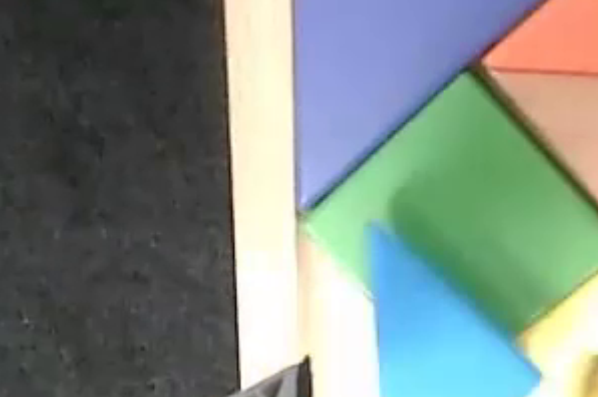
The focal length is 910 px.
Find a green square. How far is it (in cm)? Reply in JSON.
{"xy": [470, 207], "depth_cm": 13.6}
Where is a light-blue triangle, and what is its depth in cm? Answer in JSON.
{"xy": [440, 367], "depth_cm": 12.5}
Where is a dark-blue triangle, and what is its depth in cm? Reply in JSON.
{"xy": [420, 9], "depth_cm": 12.8}
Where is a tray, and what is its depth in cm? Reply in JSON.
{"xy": [255, 87], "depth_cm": 13.8}
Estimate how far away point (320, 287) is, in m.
0.149
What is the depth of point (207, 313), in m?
0.156
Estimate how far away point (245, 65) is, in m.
0.137
